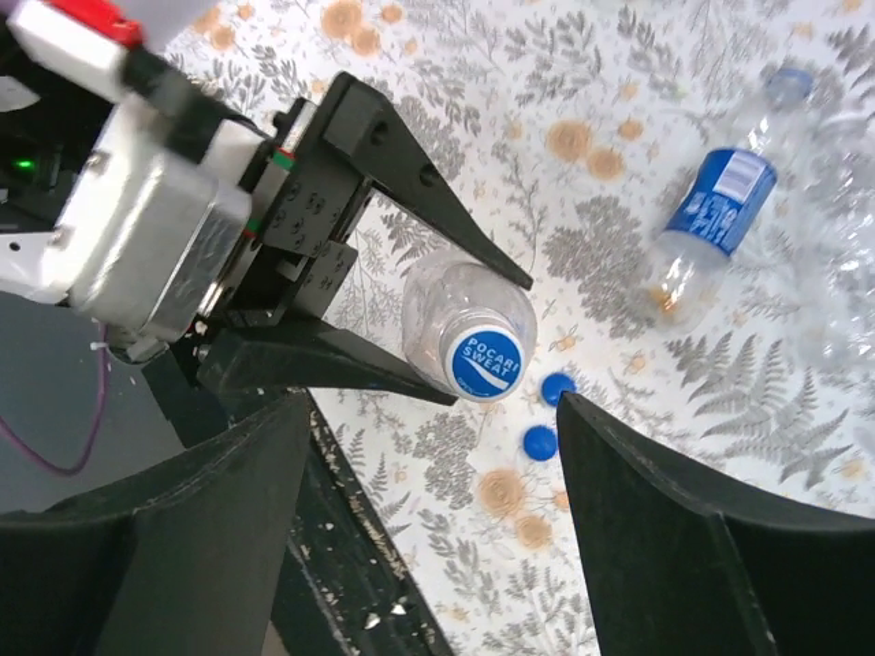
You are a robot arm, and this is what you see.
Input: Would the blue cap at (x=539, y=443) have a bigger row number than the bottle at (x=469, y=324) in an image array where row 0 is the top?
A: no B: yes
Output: B: yes
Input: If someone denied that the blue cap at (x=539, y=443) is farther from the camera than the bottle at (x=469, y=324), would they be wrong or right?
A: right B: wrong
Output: B: wrong
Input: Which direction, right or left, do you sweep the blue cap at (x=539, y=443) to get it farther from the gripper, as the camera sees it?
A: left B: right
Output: B: right
